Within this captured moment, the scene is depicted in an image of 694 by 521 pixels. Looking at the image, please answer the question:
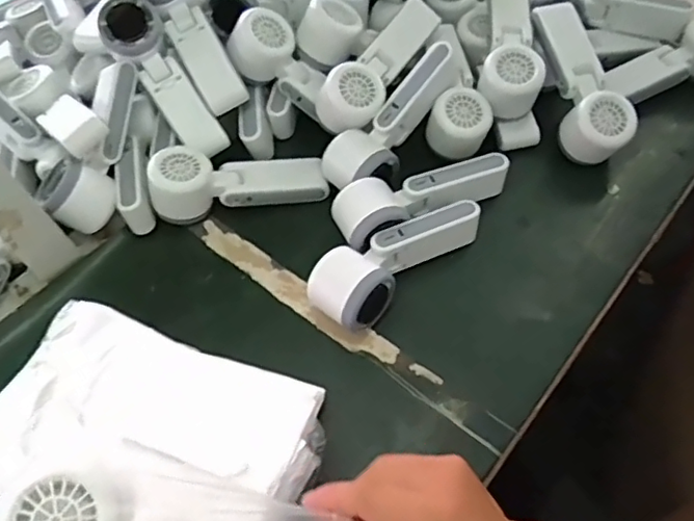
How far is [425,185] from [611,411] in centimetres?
69.1

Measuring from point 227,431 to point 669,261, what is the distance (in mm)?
1143

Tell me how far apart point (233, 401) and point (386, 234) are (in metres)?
0.19

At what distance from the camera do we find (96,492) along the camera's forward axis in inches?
11.78

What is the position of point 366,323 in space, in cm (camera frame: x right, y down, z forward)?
(1.6, 5.3, 50.4)

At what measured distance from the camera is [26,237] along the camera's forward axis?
0.52 m

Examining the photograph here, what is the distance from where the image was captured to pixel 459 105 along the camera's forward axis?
1.920 feet

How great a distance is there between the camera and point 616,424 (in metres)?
1.02

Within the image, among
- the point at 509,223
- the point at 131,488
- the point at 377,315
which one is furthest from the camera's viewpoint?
the point at 509,223

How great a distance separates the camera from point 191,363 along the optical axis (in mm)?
483

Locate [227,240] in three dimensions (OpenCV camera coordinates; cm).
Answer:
(-11.4, -1.9, 58.4)

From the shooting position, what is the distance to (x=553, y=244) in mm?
559

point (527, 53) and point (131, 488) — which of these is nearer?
point (131, 488)

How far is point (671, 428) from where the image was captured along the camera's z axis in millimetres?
804

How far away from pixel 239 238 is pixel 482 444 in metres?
0.29

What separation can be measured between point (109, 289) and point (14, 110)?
20.8 centimetres

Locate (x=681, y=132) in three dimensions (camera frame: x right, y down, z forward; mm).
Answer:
(348, -133, 621)

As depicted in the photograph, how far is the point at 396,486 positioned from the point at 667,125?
498 millimetres

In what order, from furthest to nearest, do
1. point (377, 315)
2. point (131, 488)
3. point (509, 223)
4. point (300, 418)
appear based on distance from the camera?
point (509, 223) > point (377, 315) > point (300, 418) > point (131, 488)

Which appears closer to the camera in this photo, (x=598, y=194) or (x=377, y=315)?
(x=377, y=315)

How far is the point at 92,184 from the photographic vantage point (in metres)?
0.57

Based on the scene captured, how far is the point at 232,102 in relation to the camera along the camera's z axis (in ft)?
1.98
